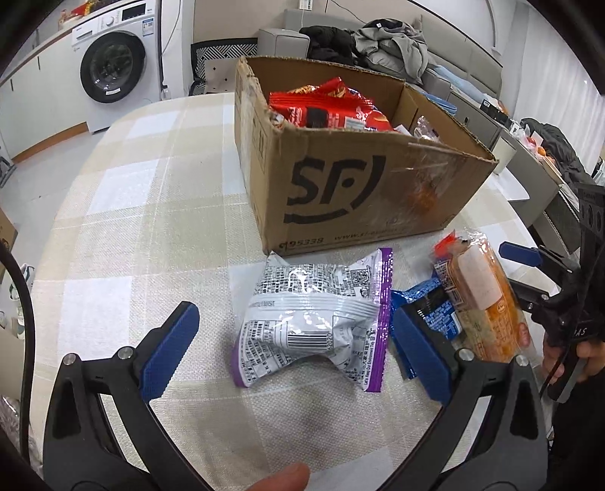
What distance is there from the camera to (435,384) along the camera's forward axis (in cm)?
6.0

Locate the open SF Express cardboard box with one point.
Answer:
(363, 189)

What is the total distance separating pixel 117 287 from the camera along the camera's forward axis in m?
0.156

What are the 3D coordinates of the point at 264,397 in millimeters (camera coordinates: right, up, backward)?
(-22, -106, -131)

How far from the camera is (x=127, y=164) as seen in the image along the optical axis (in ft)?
0.821

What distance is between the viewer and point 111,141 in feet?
0.928

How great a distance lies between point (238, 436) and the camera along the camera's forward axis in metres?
0.110

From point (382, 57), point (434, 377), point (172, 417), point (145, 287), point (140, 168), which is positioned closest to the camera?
point (434, 377)

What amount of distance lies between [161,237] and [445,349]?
22.8cm

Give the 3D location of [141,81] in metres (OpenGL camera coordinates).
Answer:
(-1.130, 1.166, -1.096)

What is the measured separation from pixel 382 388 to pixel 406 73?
2.205 meters

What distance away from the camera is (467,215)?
29.5 centimetres

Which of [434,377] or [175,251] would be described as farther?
[175,251]

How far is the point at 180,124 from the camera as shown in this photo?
0.322 metres

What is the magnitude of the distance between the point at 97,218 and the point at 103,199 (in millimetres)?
31

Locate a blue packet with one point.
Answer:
(435,310)

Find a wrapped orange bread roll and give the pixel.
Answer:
[480, 298]

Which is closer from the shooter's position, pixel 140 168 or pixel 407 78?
pixel 140 168

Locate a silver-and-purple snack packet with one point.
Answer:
[316,323]

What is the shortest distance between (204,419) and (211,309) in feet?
0.281

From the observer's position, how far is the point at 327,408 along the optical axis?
0.426ft
